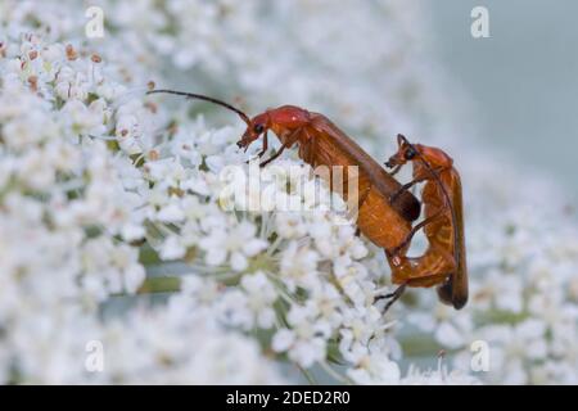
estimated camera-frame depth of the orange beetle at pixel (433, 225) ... 0.064m.
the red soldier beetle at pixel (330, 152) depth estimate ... 0.061m.
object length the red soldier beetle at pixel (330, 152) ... 0.012m.
